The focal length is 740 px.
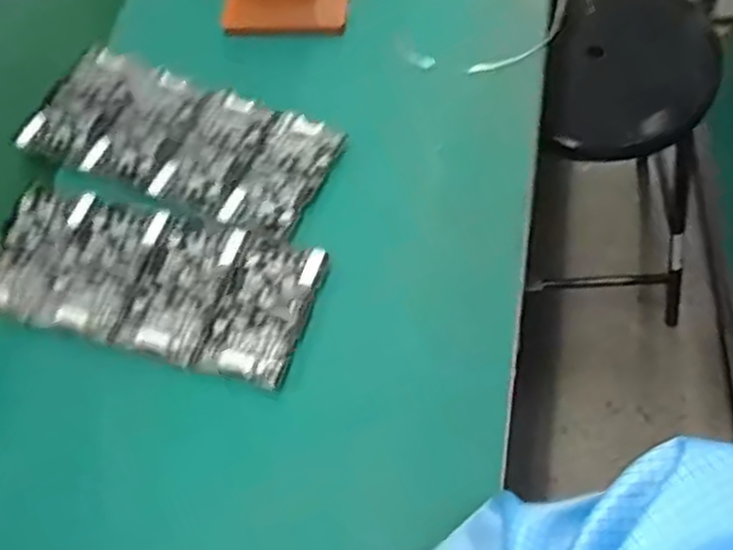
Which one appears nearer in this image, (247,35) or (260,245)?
(260,245)

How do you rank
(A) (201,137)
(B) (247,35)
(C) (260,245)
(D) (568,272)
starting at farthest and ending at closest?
(D) (568,272) → (B) (247,35) → (A) (201,137) → (C) (260,245)

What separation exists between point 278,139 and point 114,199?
0.122 metres

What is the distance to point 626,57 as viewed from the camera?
99.2 cm

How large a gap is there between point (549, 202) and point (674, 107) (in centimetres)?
37.3

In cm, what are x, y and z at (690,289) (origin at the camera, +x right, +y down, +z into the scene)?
(54.4, 2.6, 121.5)

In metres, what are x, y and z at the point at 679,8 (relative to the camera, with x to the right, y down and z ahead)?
(0.420, -0.353, 1.007)

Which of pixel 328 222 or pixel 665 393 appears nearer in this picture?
pixel 328 222

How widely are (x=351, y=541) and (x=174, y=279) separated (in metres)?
0.215

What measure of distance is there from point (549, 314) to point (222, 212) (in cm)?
76.6

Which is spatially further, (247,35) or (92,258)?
(247,35)

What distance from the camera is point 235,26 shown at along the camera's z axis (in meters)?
0.619

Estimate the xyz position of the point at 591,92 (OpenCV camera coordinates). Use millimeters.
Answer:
(293, -233, 973)

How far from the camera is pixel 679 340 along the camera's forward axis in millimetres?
1212

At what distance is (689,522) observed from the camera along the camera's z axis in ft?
0.936

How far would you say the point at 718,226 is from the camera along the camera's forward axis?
115.6 cm

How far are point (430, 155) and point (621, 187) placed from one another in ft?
2.946

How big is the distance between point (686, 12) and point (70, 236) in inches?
33.66

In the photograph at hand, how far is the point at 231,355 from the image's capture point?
0.461 meters

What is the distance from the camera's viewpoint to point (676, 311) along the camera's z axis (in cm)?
122.6

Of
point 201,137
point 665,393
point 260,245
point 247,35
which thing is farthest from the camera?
point 665,393

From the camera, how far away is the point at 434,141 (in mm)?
557

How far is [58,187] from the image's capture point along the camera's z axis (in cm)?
54.9
